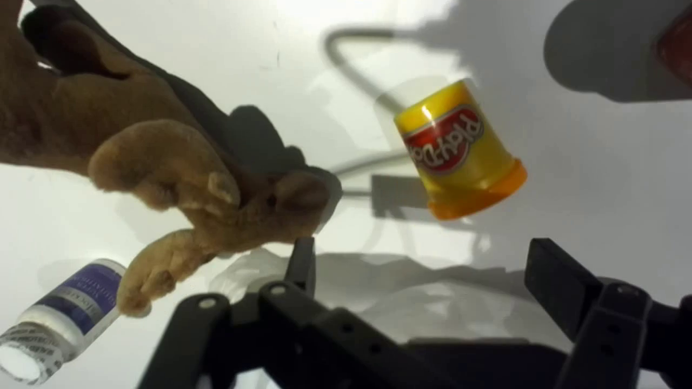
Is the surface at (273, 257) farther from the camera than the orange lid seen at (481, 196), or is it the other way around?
the surface at (273, 257)
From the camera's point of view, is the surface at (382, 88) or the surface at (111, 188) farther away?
the surface at (382, 88)
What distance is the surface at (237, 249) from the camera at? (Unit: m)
0.215 meters
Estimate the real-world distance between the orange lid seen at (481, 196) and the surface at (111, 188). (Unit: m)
0.161 meters
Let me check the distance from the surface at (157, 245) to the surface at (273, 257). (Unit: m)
0.078 meters
